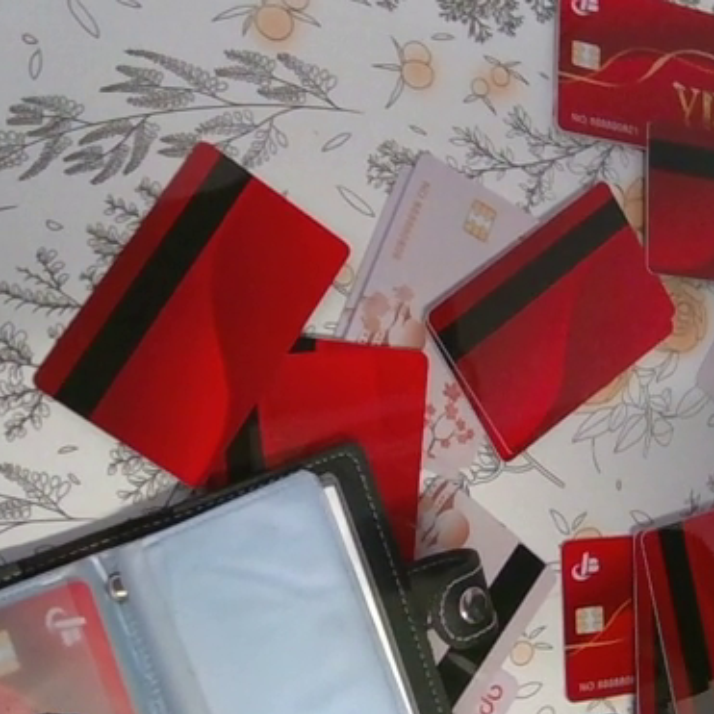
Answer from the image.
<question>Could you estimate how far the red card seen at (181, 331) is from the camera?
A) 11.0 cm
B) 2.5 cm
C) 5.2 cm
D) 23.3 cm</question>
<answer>D</answer>
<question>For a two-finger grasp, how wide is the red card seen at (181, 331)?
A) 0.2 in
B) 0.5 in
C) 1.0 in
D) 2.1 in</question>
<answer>D</answer>
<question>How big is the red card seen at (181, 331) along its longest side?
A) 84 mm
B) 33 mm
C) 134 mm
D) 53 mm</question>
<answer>A</answer>
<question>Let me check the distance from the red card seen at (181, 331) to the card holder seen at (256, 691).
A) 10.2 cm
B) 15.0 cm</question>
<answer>A</answer>
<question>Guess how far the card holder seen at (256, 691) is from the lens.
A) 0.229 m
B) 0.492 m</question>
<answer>A</answer>
